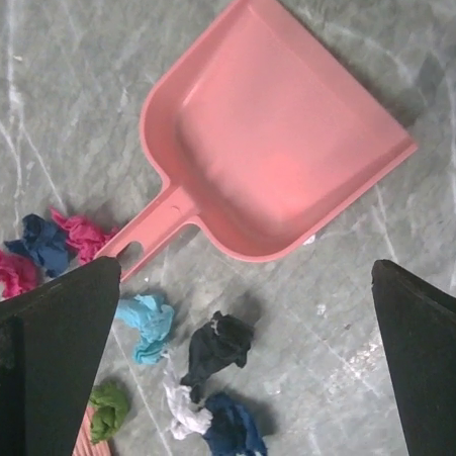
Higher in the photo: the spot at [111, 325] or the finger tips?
The finger tips

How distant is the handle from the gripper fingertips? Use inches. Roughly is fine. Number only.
6

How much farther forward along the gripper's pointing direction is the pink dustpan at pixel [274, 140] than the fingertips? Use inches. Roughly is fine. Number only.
5

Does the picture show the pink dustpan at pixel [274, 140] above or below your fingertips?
Above

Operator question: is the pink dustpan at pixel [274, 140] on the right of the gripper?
Yes

